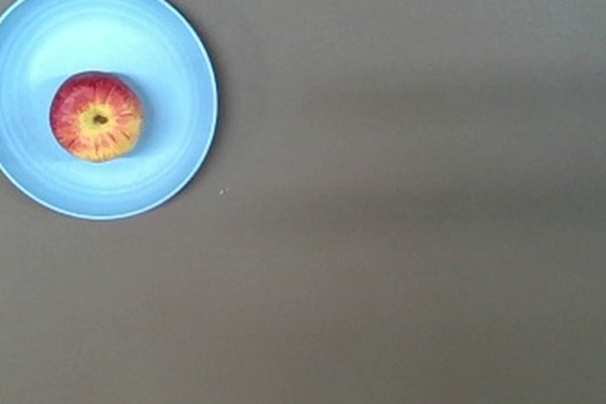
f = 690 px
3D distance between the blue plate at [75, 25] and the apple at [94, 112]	8.9 cm
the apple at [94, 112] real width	7.0 cm
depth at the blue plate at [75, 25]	56.5 cm
